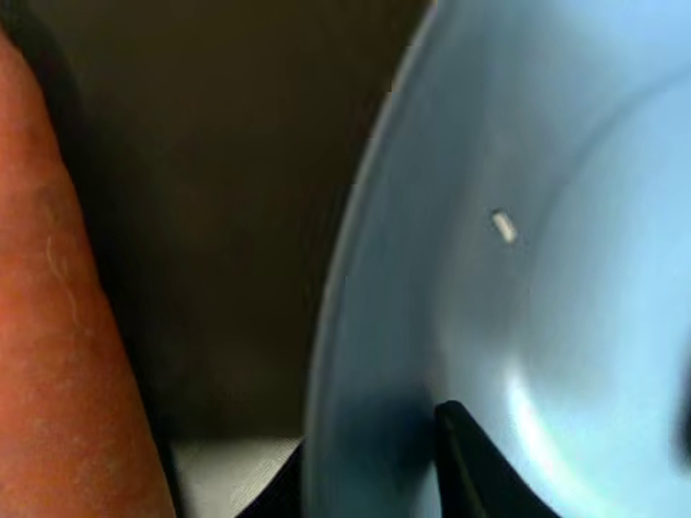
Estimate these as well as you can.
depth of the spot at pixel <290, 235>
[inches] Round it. 3 in.
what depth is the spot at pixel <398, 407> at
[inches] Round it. 3 in.
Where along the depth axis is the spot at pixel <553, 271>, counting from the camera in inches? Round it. 4 in.
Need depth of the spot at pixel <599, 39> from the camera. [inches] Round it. 3 in.
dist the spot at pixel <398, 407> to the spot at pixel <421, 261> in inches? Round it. 1 in.
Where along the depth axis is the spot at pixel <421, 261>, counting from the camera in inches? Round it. 3 in.
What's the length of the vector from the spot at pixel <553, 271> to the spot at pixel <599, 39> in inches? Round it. 2 in.
